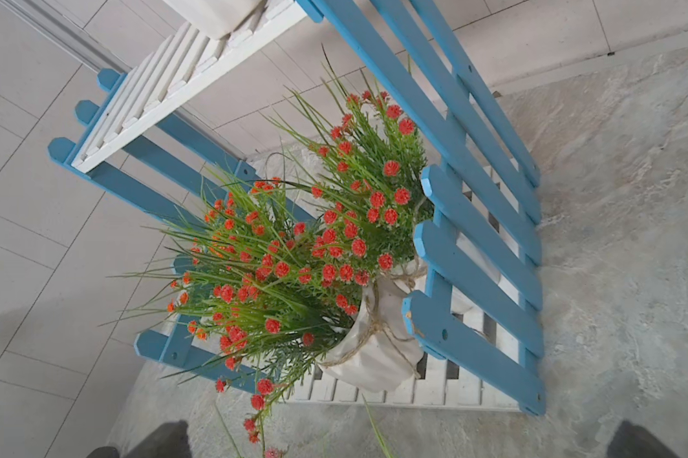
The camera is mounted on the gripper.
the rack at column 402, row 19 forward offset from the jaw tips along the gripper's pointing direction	21.6 centimetres.
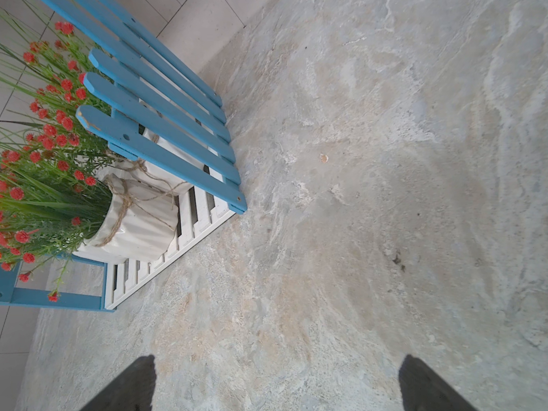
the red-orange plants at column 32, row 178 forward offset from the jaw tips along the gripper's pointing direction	16.1 centimetres.
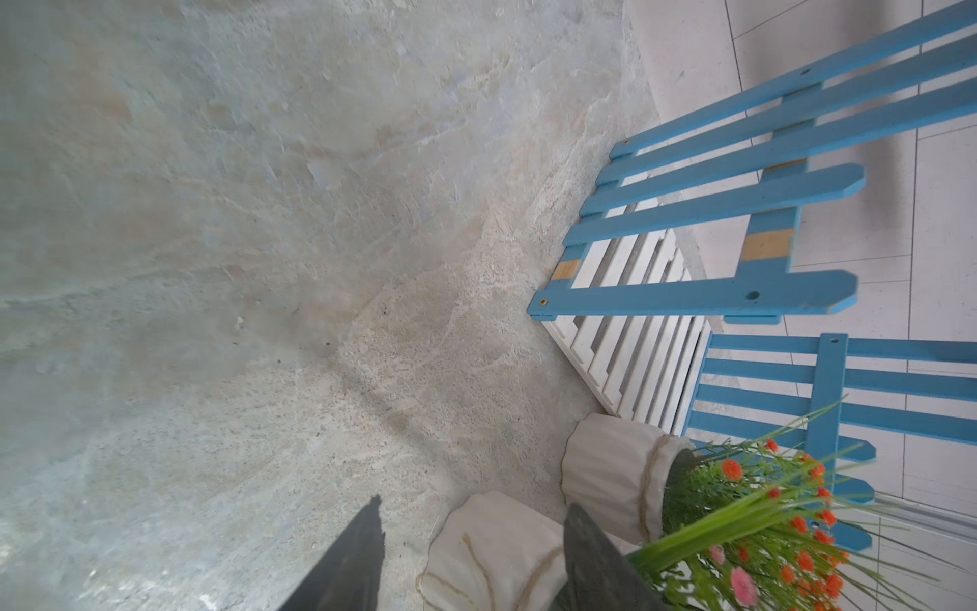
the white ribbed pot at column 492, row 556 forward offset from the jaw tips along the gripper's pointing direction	4.4 centimetres.
